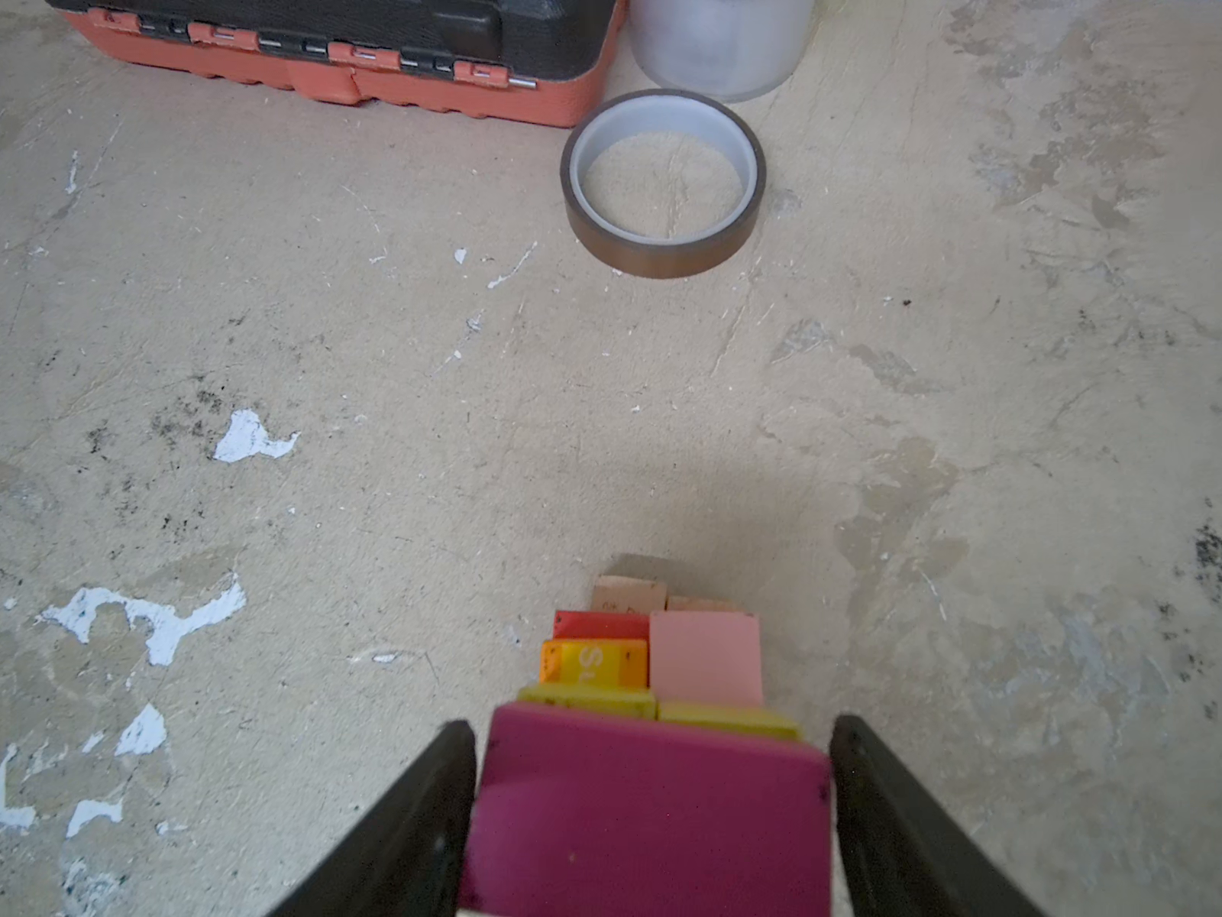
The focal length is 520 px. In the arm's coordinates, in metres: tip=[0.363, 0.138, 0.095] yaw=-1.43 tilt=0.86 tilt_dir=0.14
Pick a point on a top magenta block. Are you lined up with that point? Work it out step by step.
Top magenta block: pixel (649, 811)
Where the gripper would land if lowered straight down: (644, 750)
Gap right in the image ≈ 0.001 m
Gap up in the image ≈ -0.007 m
Image right, in the arm's axes = (cos(yaw), sin(yaw)) = (cos(-1.43), sin(-1.43)) = (0.140, -0.990)
Image up, in the arm's axes = (-sin(yaw), cos(yaw)) = (0.990, 0.140)
Move = gap right * image right + gap up * image up = 0.001 * (0.140, -0.990) + (-0.007) * (0.990, 0.140) = (-0.007, -0.002) m
Target = tip + move = (0.363, 0.138) + (-0.007, -0.002) = (0.356, 0.136) m
Length of the move = sqrt((-0.007)^2 + (-0.002)^2) = 0.007 m
Lined up (within 0.02 m)? 0.007 < 0.02, so yes
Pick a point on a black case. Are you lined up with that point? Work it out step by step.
Black case: pixel (332, 48)
Where the gripper would land if lowered straight down: (644, 750)
Gap right in the image ≈ -0.137 m
Gap up in the image ≈ 0.256 m
Image right, in the arm's axes = (cos(yaw), sin(yaw)) = (cos(-1.43), sin(-1.43)) = (0.140, -0.990)
Image up, in the arm's axes = (-sin(yaw), cos(yaw)) = (0.990, 0.140)
Move = gap right * image right + gap up * image up = -0.137 * (0.140, -0.990) + 0.256 * (0.990, 0.140) = (0.234, 0.171) m
Target = tip + move = (0.363, 0.138) + (0.234, 0.171) = (0.597, 0.309) m
Length of the move = sqrt(0.234^2 + 0.171^2) = 0.290 m
Lined up (within 0.02 m)? 0.290 >= 0.02, so no
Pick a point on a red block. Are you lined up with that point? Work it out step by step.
Red block: pixel (601, 625)
Where the gripper would land if lowered straight down: (644, 750)
Gap right in the image ≈ -0.012 m
Gap up in the image ≈ 0.026 m
Image right, in the arm's axes = (cos(yaw), sin(yaw)) = (cos(-1.43), sin(-1.43)) = (0.140, -0.990)
Image up, in the arm's axes = (-sin(yaw), cos(yaw)) = (0.990, 0.140)
Move = gap right * image right + gap up * image up = -0.012 * (0.140, -0.990) + 0.026 * (0.990, 0.140) = (0.024, 0.016) m
Target = tip + move = (0.363, 0.138) + (0.024, 0.016) = (0.387, 0.154) m
Length of the move = sqrt(0.024^2 + 0.016^2) = 0.029 m
Lined up (within 0.02 m)? 0.029 >= 0.02, so no
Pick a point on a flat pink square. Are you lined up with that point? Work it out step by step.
Flat pink square: pixel (704, 663)
Where the gripper would land if lowered straight down: (644, 750)
Gap right in the image ≈ 0.016 m
Gap up in the image ≈ 0.016 m
Image right, in the arm's axes = (cos(yaw), sin(yaw)) = (cos(-1.43), sin(-1.43)) = (0.140, -0.990)
Image up, in the arm's axes = (-sin(yaw), cos(yaw)) = (0.990, 0.140)
Move = gap right * image right + gap up * image up = 0.016 * (0.140, -0.990) + 0.016 * (0.990, 0.140) = (0.018, -0.014) m
Target = tip + move = (0.363, 0.138) + (0.018, -0.014) = (0.381, 0.124) m
Length of the move = sqrt(0.018^2 + (-0.014)^2) = 0.023 m
Lined up (within 0.02 m)? 0.023 >= 0.02, so no
